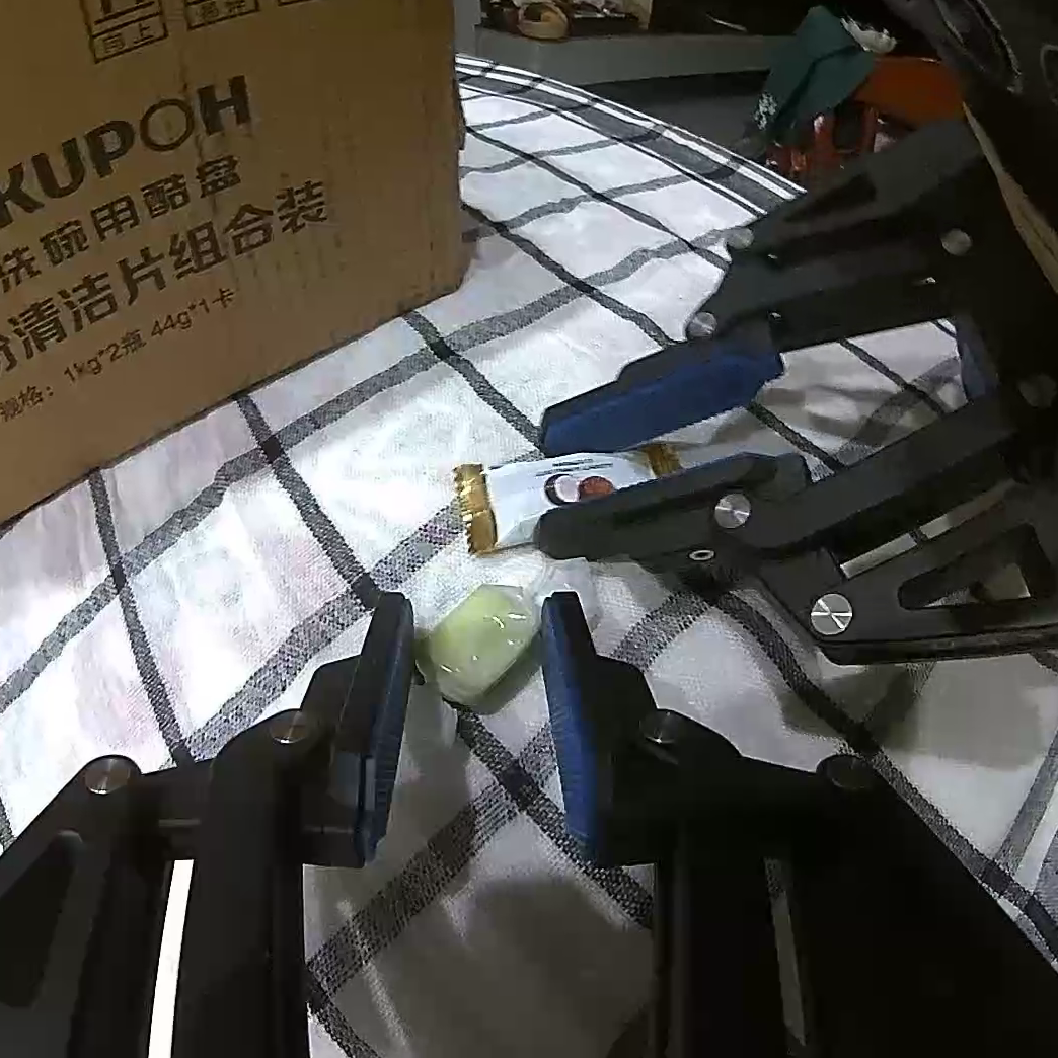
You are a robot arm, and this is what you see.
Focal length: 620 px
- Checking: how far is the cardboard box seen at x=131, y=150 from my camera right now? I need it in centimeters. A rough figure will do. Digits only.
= 11
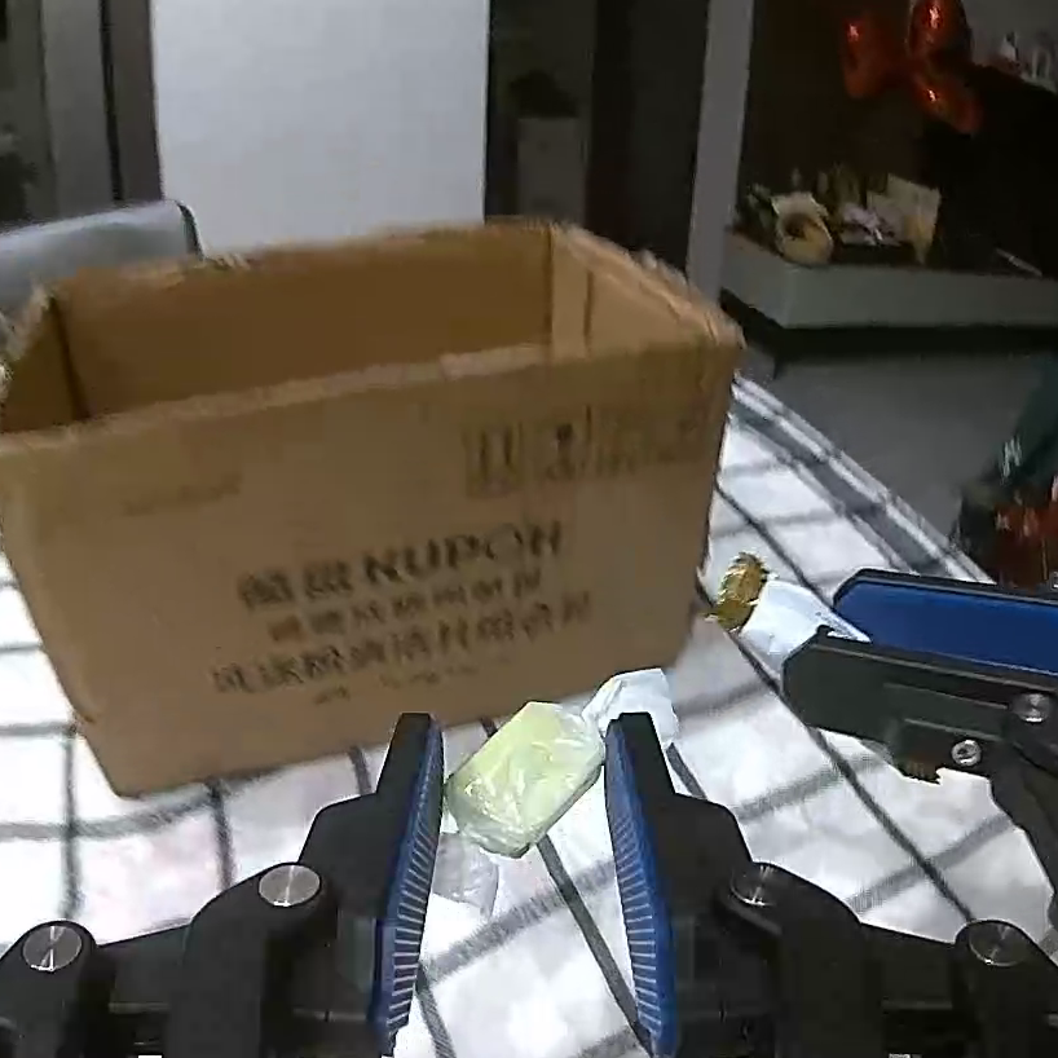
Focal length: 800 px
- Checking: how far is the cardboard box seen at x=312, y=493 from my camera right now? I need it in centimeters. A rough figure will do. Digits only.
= 21
